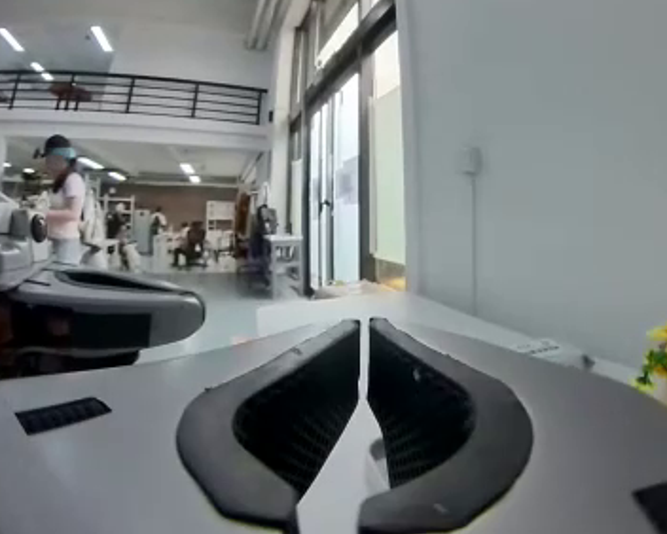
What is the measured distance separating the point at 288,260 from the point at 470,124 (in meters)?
3.120

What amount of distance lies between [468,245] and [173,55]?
560.4 centimetres

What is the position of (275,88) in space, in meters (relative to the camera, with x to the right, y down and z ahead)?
(-0.975, -2.731, 3.857)

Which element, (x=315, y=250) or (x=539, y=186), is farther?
(x=315, y=250)

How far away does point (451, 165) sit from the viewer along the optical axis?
3.098 ft

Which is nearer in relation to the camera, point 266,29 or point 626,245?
point 626,245

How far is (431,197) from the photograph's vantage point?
1076mm

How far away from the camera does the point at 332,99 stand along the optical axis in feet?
8.766

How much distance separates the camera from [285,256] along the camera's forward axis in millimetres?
3725

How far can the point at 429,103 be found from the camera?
0.991 meters

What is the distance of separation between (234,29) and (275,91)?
1688 millimetres

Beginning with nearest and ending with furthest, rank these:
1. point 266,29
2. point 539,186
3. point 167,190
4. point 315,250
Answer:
point 539,186
point 315,250
point 266,29
point 167,190

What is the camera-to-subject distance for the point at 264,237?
3.817 metres

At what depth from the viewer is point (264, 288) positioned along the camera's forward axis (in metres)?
4.047

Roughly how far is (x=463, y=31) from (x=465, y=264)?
2.864 ft

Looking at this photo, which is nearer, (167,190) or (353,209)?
(353,209)

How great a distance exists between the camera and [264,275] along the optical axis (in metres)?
3.981

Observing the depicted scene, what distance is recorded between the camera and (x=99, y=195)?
4568mm

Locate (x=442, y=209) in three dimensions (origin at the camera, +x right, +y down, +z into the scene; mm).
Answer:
(413, -206, 1024)

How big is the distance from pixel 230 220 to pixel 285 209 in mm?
1199

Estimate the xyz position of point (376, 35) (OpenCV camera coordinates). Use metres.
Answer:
(0.312, -1.796, 1.737)

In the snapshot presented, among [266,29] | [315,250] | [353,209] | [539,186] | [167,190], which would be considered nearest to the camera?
[539,186]

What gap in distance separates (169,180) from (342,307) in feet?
16.471
